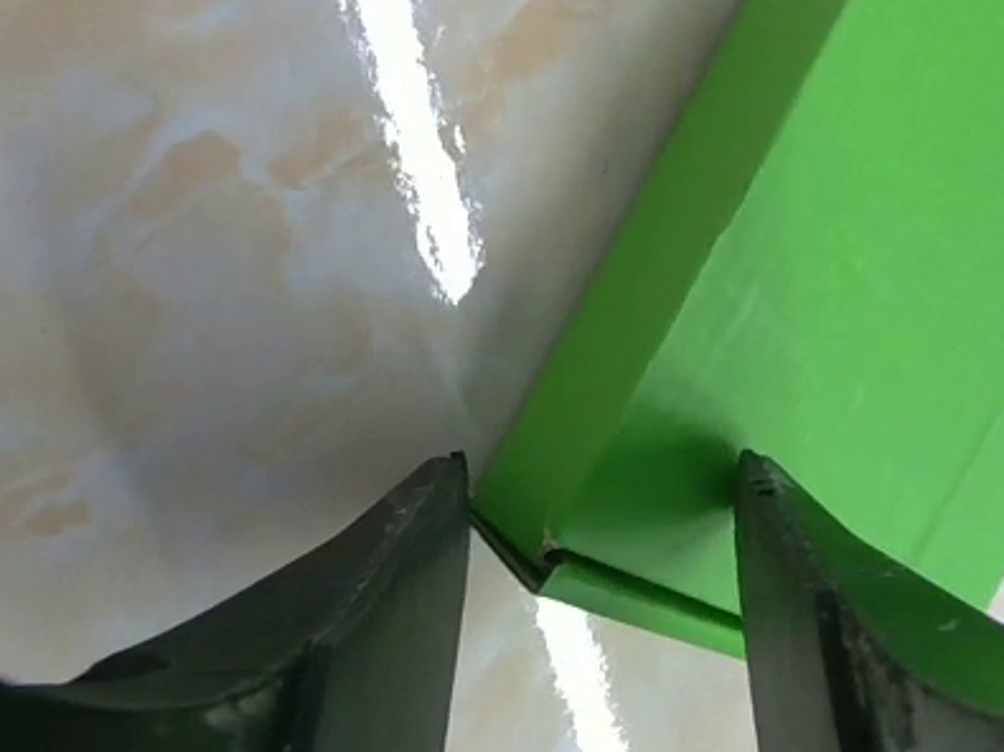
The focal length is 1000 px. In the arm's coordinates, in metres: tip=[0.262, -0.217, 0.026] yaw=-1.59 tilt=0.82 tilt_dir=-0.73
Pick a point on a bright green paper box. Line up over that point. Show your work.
Bright green paper box: pixel (926, 189)
Spot straight below the gripper: (598, 482)
Offset right in the picture ≈ 0.056 m
Offset up in the picture ≈ 0.040 m
Picture right, in the arm's axes = (cos(yaw), sin(yaw)) = (cos(-1.59), sin(-1.59)) = (-0.019, -1.000)
Picture up, in the arm's axes = (-sin(yaw), cos(yaw)) = (1.000, -0.019)
Move = offset right · picture right + offset up · picture up = 0.056 · (-0.019, -1.000) + 0.040 · (1.000, -0.019) = (0.039, -0.057) m
Goal = tip + move = (0.262, -0.217) + (0.039, -0.057) = (0.301, -0.274) m
Length of the move = √(0.039² + (-0.057)²) = 0.069 m
Lined up to begin with (within 0.02 m)? 0.069 ≥ 0.02, so no
